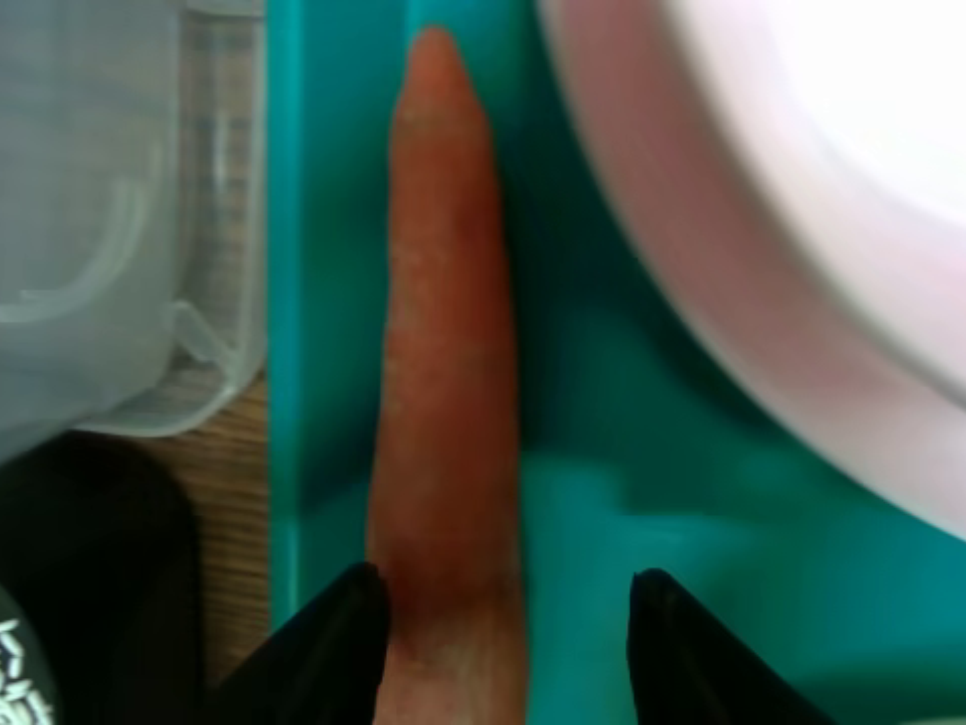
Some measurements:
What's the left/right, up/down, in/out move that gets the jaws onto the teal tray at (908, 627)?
It needs 6.7 centimetres to the right, 1.4 centimetres down and 0.7 centimetres forward.

